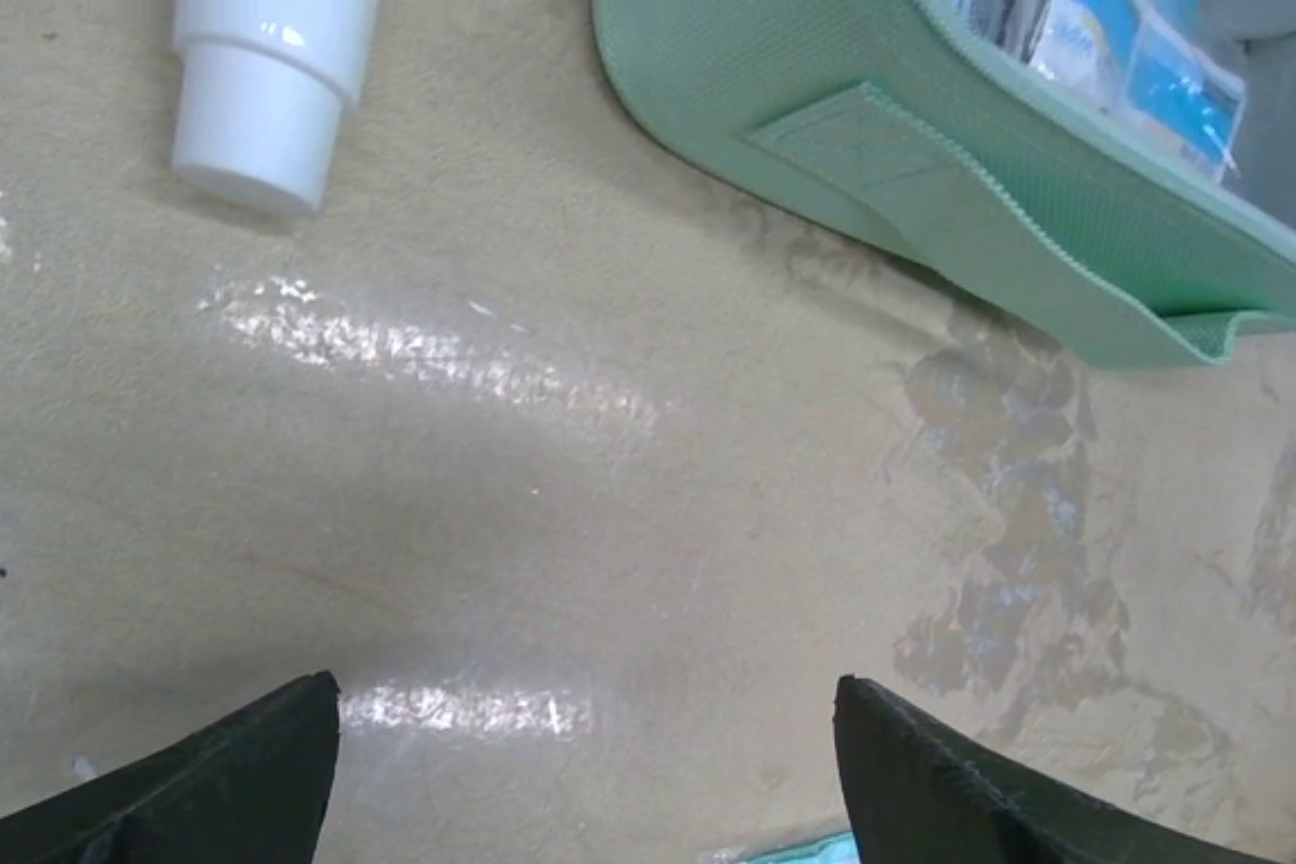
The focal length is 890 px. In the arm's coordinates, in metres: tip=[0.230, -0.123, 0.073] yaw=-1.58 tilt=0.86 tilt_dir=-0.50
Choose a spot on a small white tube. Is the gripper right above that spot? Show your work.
Small white tube: at (272, 66)
Where the gripper would land: (459, 627)
Offset right in the picture ≈ -0.042 m
Offset up in the picture ≈ 0.104 m
Picture right, in the arm's axes = (cos(yaw), sin(yaw)) = (cos(-1.58), sin(-1.58)) = (-0.009, -1.000)
Picture up, in the arm's axes = (-sin(yaw), cos(yaw)) = (1.000, -0.009)
Move = offset right * picture right + offset up * picture up = -0.042 * (-0.009, -1.000) + 0.104 * (1.000, -0.009) = (0.104, 0.041) m
New position = tip + move = (0.230, -0.123) + (0.104, 0.041) = (0.334, -0.082) m
Distance to move = sqrt(0.104^2 + 0.041^2) = 0.112 m
Lined up (within 0.02 m)? 0.112 >= 0.02, so no
